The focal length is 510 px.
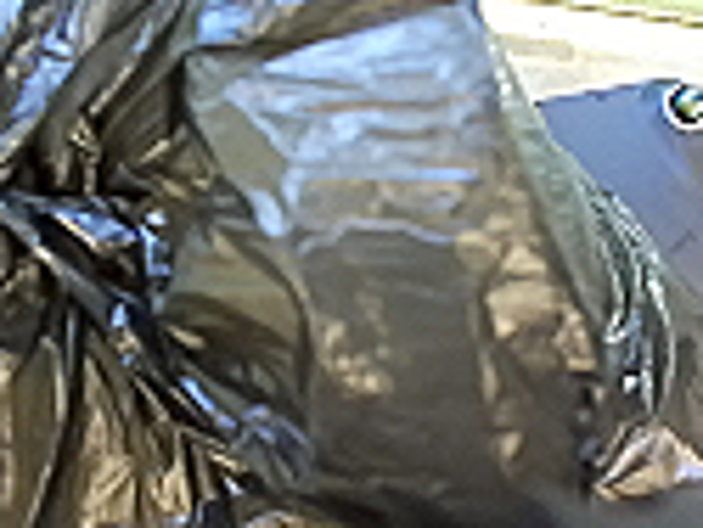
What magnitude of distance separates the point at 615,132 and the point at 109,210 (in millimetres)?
555

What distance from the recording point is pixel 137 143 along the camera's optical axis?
0.139 meters

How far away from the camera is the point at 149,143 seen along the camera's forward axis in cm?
13.8

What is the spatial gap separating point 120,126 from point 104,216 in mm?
25

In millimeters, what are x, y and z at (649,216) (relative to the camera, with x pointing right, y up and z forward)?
(308, 49, 514)

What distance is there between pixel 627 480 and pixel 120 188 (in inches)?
6.18

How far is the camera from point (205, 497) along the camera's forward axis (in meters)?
0.135

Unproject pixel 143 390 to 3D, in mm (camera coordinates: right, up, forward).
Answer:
(-57, -35, 142)

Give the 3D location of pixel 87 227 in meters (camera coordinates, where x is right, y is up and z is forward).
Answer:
(-0.070, 0.010, 0.139)

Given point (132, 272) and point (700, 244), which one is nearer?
point (132, 272)

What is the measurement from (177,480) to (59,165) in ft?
0.296

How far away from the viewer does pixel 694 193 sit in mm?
531

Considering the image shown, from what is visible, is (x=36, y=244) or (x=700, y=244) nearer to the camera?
(x=36, y=244)

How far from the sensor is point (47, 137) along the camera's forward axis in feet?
0.452

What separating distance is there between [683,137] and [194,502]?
0.620m

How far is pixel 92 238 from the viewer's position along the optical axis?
13.9 cm

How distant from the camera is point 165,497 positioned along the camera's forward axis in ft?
0.448

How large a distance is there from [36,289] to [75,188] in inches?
1.16

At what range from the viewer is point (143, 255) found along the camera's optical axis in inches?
5.56

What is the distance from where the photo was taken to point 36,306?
141 millimetres
